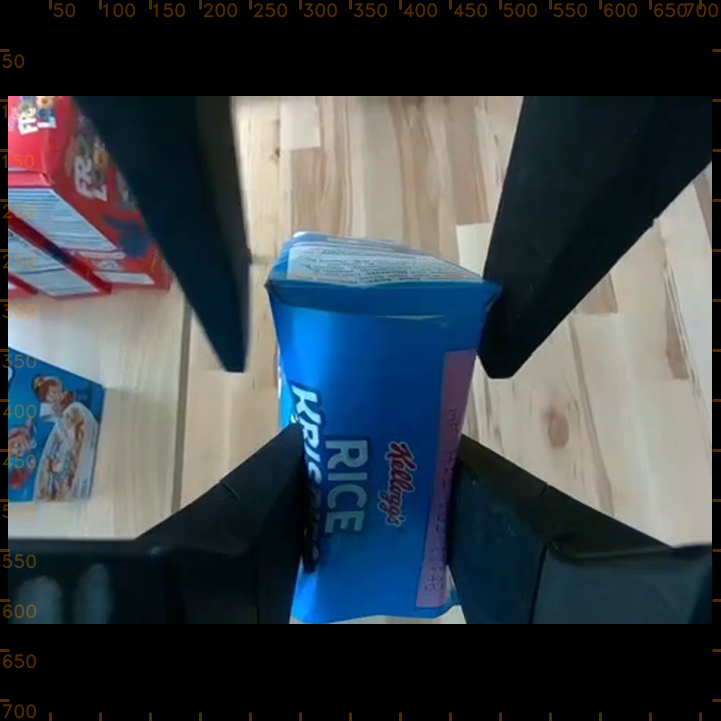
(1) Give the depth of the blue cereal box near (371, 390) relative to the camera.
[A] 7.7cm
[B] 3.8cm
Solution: [A]
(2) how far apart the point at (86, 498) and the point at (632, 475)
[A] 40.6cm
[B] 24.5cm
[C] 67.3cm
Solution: [A]
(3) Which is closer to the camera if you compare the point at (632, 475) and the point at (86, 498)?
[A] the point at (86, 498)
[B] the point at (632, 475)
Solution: [A]
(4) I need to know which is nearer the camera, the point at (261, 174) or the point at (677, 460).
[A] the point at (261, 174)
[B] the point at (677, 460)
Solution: [B]
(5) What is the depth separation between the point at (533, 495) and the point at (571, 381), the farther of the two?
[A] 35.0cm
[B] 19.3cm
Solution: [A]
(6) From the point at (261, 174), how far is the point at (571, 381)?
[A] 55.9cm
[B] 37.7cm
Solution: [B]
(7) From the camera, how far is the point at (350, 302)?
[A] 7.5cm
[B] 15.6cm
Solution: [A]
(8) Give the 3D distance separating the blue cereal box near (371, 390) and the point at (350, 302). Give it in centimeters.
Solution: 1.4cm
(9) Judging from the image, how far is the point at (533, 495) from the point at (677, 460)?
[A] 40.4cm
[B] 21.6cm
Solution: [A]
